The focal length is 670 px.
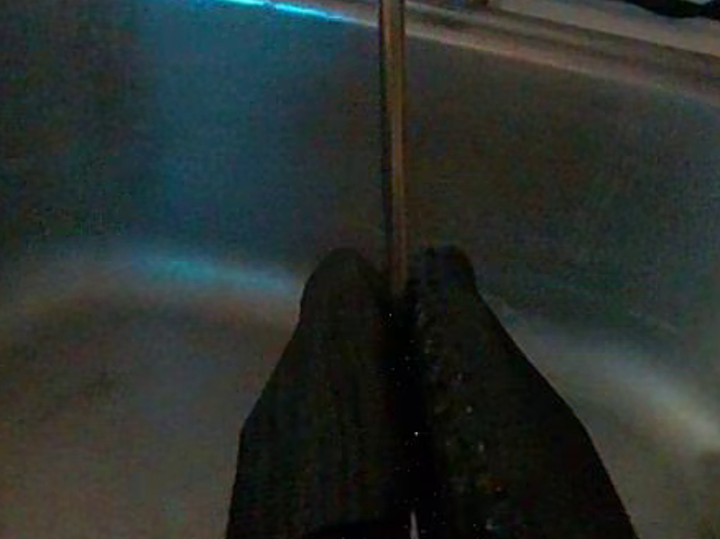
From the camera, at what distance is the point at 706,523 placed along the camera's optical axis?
32.8 centimetres

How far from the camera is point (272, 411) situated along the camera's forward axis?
68 mm

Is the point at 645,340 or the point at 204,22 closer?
the point at 204,22

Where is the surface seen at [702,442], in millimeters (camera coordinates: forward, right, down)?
(343, 173, 87)

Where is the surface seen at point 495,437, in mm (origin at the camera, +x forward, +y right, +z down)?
(63, 13, 16)

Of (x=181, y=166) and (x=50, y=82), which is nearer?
(x=50, y=82)

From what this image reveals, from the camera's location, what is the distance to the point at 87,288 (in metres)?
0.334

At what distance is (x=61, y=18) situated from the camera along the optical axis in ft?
0.881

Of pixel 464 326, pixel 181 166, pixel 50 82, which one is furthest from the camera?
pixel 181 166

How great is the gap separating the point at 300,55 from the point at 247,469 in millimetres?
254

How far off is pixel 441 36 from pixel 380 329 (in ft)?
0.786

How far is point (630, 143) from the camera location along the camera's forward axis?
11.95 inches

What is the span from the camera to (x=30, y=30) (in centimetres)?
26.4

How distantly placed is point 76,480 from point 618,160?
280mm

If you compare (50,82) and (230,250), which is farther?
(230,250)

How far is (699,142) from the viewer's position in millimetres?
300

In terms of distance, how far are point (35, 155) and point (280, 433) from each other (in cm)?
27.4

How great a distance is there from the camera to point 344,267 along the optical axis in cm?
8.9

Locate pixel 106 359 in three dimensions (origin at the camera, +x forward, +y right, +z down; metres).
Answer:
(0.323, -0.124, 0.044)

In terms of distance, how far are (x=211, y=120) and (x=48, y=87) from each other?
0.234 feet

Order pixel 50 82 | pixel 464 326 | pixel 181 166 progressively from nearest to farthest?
pixel 464 326, pixel 50 82, pixel 181 166

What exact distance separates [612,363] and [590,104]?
0.468ft

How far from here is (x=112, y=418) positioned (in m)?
0.306
